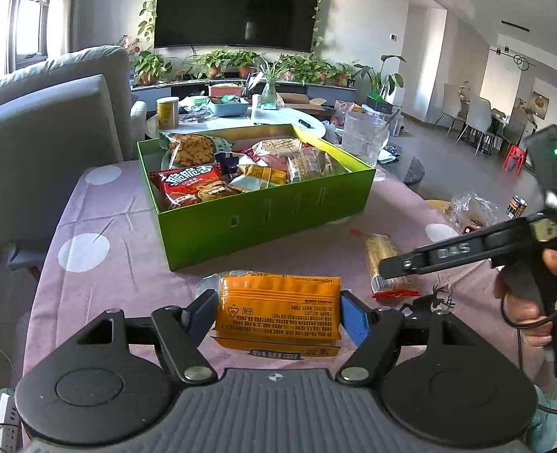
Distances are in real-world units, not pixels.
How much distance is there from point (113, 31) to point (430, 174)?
3.217 meters

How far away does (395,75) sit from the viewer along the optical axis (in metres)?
2.782

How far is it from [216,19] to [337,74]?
1416mm

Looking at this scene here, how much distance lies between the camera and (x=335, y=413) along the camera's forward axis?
46 millimetres

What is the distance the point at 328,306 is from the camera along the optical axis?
12.5cm

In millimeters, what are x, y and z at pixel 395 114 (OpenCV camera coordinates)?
(1313, -1260, 2631)

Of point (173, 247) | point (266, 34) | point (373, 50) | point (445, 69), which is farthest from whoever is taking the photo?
point (445, 69)

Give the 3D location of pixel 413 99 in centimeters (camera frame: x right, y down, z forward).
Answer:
(222.7, -211.3, 366.6)

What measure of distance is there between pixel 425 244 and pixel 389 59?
347.5 centimetres

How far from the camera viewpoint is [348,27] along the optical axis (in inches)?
95.32

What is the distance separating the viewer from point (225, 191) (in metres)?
0.278

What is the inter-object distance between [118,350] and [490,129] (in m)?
5.027

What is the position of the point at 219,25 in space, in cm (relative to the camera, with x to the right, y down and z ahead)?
(-55.2, -189.7, 196.7)

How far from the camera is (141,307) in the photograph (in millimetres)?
216

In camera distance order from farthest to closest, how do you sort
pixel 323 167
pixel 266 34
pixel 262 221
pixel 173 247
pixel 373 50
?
pixel 373 50, pixel 266 34, pixel 323 167, pixel 262 221, pixel 173 247

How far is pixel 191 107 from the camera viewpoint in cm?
108.5

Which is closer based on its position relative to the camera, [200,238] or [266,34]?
[200,238]

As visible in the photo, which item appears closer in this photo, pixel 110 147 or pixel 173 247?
pixel 173 247

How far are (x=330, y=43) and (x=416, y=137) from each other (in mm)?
1656

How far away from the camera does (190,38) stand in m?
1.952

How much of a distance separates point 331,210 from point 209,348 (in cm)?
22.5

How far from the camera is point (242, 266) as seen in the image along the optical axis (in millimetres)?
274
